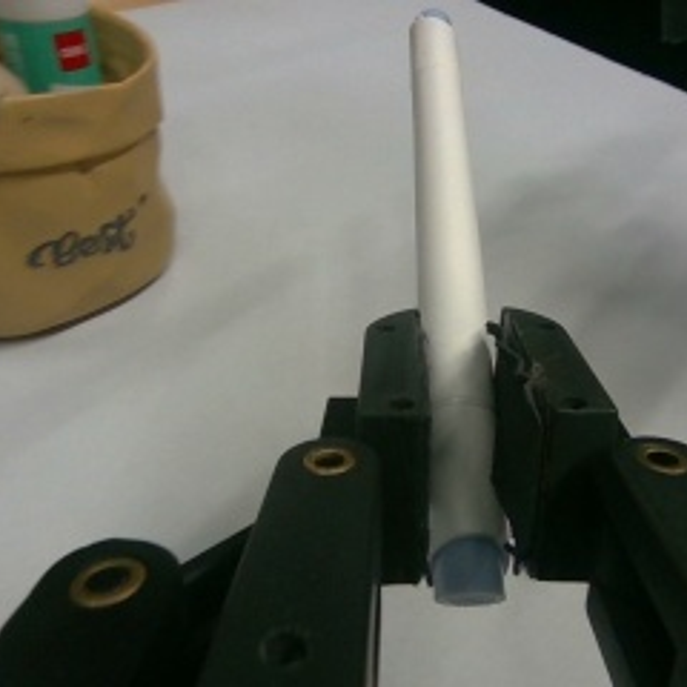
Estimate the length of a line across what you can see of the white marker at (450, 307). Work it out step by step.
True size ~ 1.0 cm
Edges: (419, 308), (484, 306)
Size in the image = sqrt((484 - 419)**2 + (308 - 306)**2) = 65 px
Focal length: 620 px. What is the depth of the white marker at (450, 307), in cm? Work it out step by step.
Depth = focal length * true size / size in the image = 620 * 1.0 / 65 = 9.5 cm
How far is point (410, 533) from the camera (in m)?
0.077
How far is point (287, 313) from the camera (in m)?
0.227
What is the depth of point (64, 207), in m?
0.172
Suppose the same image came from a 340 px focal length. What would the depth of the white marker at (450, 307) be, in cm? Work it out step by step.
Depth = focal length * true size / size in the image = 340 * 1.0 / 65 = 5.2 cm
